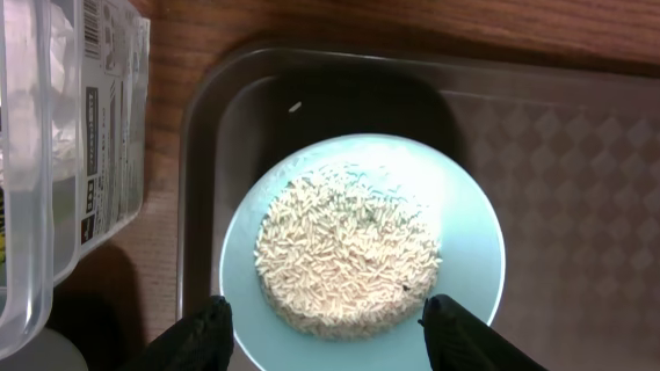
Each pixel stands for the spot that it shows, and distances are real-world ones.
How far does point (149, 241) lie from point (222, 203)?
4.5 cm

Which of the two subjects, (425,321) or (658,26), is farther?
(658,26)

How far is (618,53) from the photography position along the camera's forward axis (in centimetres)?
20.0

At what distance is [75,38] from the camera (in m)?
0.115

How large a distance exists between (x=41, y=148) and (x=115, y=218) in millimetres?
70

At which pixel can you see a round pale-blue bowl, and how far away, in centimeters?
[476, 233], 17.4 centimeters

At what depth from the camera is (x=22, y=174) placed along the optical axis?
0.303 ft

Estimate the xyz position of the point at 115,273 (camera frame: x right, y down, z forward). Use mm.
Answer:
(-115, 47, 199)

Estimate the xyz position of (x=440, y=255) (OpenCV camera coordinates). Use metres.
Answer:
(0.060, 0.038, 0.205)

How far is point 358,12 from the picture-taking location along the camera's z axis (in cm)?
18.7

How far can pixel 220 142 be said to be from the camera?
7.51 inches

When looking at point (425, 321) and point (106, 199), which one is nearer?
point (425, 321)

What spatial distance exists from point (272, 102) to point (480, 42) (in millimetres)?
112

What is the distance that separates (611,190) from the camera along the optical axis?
0.695 ft

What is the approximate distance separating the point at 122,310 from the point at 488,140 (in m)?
0.218

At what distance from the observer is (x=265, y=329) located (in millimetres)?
179

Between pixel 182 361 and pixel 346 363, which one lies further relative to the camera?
pixel 346 363

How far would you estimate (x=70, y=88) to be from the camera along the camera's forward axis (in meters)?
0.115
